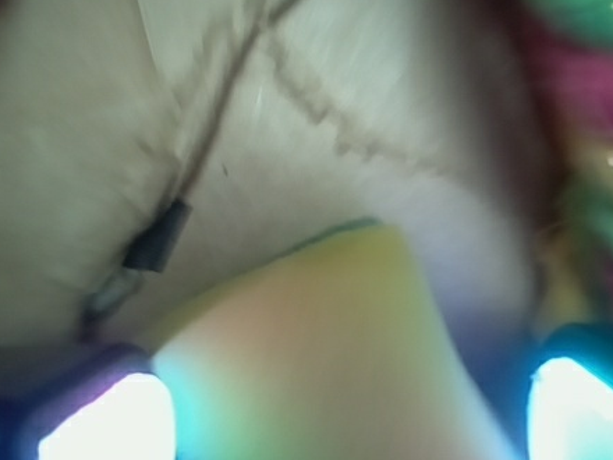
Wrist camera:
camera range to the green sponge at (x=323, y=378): 8.8cm.
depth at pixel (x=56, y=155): 8.3cm.
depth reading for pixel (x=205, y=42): 8.2cm.
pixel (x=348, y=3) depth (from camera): 8.2cm.
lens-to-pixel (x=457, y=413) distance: 8.7cm.
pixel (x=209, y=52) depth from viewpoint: 8.2cm.
